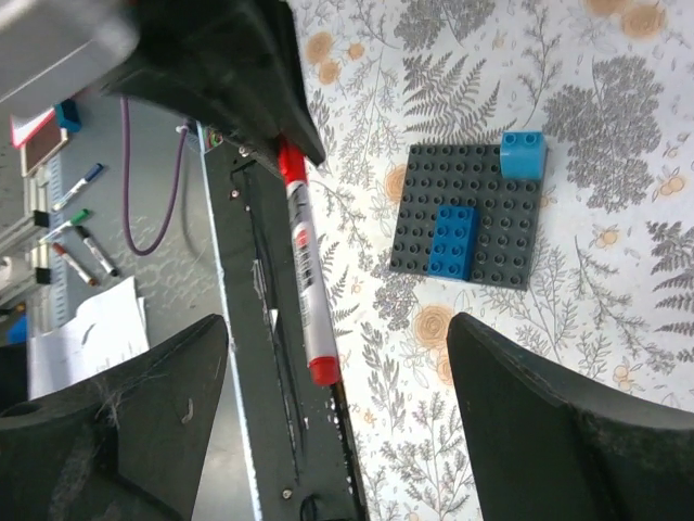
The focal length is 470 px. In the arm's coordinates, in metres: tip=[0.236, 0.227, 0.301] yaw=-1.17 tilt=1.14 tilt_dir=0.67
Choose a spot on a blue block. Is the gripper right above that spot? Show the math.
Blue block: pixel (522, 143)
Going straight down, the gripper lands at: (515, 343)
Gap right in the image ≈ 0.025 m
Gap up in the image ≈ 0.159 m
Image right, in the arm's axes = (cos(yaw), sin(yaw)) = (cos(-1.17), sin(-1.17)) = (0.390, -0.921)
Image up, in the arm's axes = (-sin(yaw), cos(yaw)) = (0.921, 0.390)
Move = gap right × image right + gap up × image up = 0.025 × (0.390, -0.921) + 0.159 × (0.921, 0.390) = (0.156, 0.039) m
New position = tip + move = (0.236, 0.227) + (0.156, 0.039) = (0.392, 0.266) m
Length of the move = √(0.156² + 0.039²) = 0.161 m
Lined up (within 0.02 m)? 0.161 ≥ 0.02, so no
